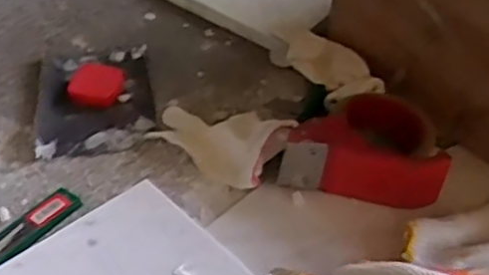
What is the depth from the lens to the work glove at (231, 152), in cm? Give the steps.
Edges: (146, 136), (297, 123)
True span across the line of sight ≈ 14.7 cm
Apparent span = √((297 − 146)² + (136 − 123)²) = 152 px
Focal length ≈ 650 px
Depth = focal length × true span ÷ apparent span = 650 × 14.7 ÷ 152 = 62.9 cm
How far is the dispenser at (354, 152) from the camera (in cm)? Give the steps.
Edges: (290, 132), (451, 165)
True span across the line of sight ≈ 15.3 cm
Apparent span = √((451 − 290)² + (165 − 132)²) = 164 px
Depth = focal length × true span ÷ apparent span = 650 × 15.3 ÷ 164 = 60.6 cm
